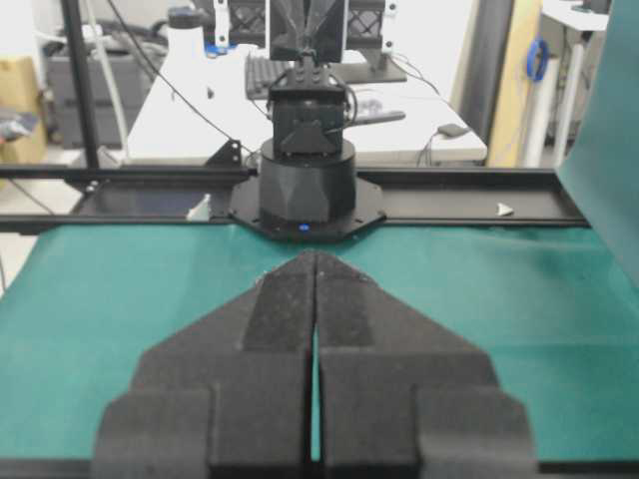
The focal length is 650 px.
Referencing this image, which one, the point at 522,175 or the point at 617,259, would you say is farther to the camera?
the point at 522,175

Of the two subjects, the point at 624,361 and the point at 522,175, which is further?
the point at 522,175

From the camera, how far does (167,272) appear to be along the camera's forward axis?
2.351 ft

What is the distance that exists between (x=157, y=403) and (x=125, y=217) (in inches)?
30.45

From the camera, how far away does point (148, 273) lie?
0.714 m

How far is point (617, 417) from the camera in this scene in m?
0.533

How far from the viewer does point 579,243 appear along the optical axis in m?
0.796

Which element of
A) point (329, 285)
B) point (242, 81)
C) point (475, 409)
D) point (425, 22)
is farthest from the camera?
point (425, 22)

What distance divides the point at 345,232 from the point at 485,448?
2.265ft

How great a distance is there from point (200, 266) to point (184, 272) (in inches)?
0.80

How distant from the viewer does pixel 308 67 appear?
710 millimetres

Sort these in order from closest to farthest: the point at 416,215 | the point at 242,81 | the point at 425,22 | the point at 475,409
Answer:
the point at 475,409 → the point at 416,215 → the point at 242,81 → the point at 425,22

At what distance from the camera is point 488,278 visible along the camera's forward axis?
722mm

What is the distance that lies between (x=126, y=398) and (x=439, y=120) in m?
1.206

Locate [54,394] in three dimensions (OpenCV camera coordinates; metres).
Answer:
(-0.219, 0.122, 0.544)

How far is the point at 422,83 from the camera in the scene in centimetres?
145.5

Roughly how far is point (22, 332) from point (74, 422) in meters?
0.146

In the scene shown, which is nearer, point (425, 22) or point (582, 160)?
point (582, 160)

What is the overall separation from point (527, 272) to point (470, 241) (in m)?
0.086

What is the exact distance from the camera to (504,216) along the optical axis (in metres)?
0.861

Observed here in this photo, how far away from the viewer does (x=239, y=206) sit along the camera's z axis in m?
0.826

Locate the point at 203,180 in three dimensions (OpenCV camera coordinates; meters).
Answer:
(-0.162, -0.100, 0.938)

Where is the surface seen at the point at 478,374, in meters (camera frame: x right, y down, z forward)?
(0.022, 0.017, 0.088)
